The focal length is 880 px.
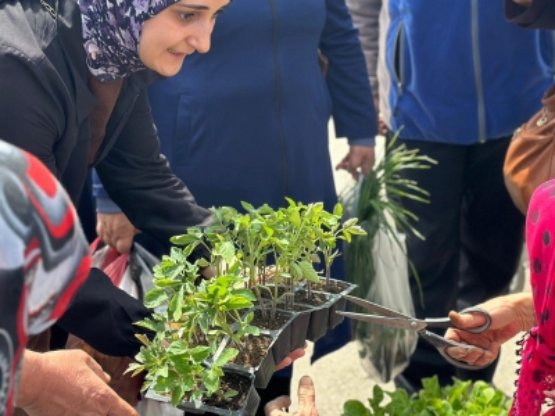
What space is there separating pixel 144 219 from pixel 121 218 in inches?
8.7

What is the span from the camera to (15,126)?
63.3 inches

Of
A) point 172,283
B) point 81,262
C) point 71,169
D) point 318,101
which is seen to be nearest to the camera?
point 81,262

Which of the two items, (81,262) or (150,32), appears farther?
(150,32)

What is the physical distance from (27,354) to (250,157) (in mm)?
1274

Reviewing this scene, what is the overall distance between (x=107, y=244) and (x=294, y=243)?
30.6 inches

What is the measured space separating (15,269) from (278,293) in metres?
1.05

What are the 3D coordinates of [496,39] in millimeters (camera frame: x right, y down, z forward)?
(757, -584, 3025)

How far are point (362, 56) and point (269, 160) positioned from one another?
0.62 meters

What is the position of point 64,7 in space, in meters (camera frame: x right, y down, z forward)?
(-0.43, -0.40, 1.77)

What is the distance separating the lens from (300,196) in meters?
2.68

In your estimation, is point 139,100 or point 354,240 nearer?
point 139,100

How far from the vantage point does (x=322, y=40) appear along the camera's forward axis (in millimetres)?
2930

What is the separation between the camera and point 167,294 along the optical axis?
5.23ft

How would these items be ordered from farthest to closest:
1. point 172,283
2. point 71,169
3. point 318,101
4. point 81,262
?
point 318,101, point 71,169, point 172,283, point 81,262

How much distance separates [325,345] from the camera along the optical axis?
2.84 meters

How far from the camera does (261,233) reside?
1727mm

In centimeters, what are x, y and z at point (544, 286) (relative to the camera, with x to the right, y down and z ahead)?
(45, 13, 147)

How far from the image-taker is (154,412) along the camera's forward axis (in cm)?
197

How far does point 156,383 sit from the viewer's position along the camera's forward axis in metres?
1.49

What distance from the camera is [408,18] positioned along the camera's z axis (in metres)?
3.09

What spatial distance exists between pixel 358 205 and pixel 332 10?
25.7 inches

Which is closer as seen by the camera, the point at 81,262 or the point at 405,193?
the point at 81,262
